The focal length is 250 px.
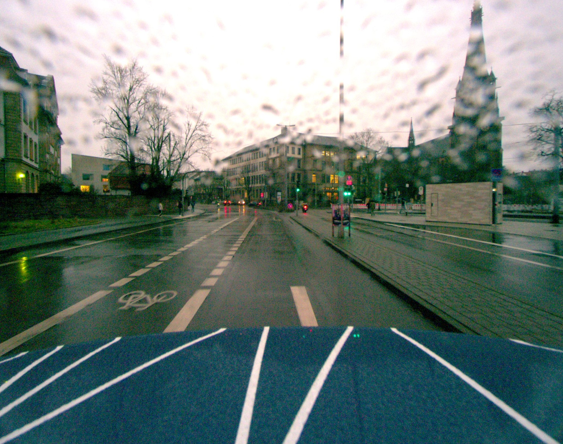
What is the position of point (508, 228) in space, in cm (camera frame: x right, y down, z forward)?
(1375, 36, 1604)

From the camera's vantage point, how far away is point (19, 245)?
9.36m

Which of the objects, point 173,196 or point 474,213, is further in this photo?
point 173,196

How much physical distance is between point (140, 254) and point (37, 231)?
9.08 metres

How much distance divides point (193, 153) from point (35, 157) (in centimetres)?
2280

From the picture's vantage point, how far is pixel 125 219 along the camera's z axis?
2198cm

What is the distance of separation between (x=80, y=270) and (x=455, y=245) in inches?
815

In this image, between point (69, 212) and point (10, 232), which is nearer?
point (10, 232)

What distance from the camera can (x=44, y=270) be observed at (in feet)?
20.7

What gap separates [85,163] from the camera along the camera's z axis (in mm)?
69122

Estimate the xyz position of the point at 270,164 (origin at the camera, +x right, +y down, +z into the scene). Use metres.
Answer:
(-3.94, -18.78, 78.53)

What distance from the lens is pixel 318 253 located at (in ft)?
26.2

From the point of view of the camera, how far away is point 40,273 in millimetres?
6067

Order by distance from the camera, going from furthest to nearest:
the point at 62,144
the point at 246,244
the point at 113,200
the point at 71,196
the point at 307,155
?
the point at 307,155, the point at 62,144, the point at 113,200, the point at 71,196, the point at 246,244

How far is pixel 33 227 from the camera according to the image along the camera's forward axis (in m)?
13.6

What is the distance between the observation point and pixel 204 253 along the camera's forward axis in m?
8.37

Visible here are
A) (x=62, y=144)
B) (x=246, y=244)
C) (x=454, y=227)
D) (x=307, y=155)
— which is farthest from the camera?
(x=307, y=155)

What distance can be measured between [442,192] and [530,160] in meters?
42.1

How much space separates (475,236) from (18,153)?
44.6 m

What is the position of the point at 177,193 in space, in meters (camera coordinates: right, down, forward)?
(-17.60, -4.85, 40.19)

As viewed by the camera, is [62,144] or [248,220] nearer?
[248,220]

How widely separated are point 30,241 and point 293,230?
12.1m

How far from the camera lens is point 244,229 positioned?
1493cm
